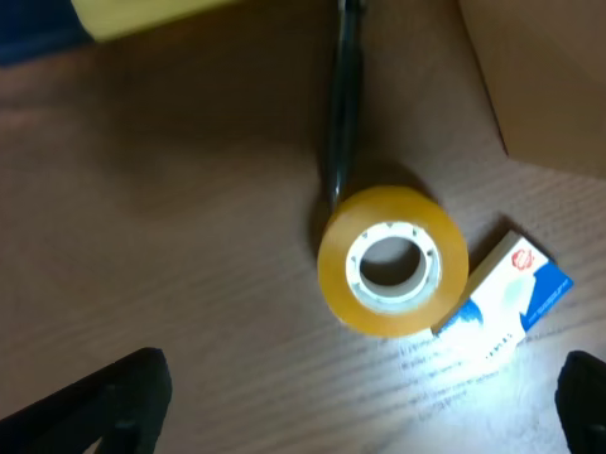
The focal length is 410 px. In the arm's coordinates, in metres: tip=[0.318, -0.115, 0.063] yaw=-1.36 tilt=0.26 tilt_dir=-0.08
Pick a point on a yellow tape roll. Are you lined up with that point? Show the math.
Yellow tape roll: pixel (386, 310)
Going straight down, the gripper lands at: (346, 287)
Error right in the picture ≈ 0.014 m
Error up in the picture ≈ -0.009 m
Picture right, in the arm's axes = (cos(yaw), sin(yaw)) = (cos(-1.36), sin(-1.36)) = (0.209, -0.978)
Picture up, in the arm's axes = (-sin(yaw), cos(yaw)) = (0.978, 0.209)
Move = error right * picture right + error up * picture up = 0.014 * (0.209, -0.978) + (-0.009) * (0.978, 0.209) = (-0.006, -0.016) m
New position = tip + move = (0.318, -0.115) + (-0.006, -0.016) = (0.312, -0.131) m
Distance to move = sqrt((-0.006)^2 + (-0.016)^2) = 0.017 m
Lined up (within 0.02 m)? 0.017 < 0.02, so yes
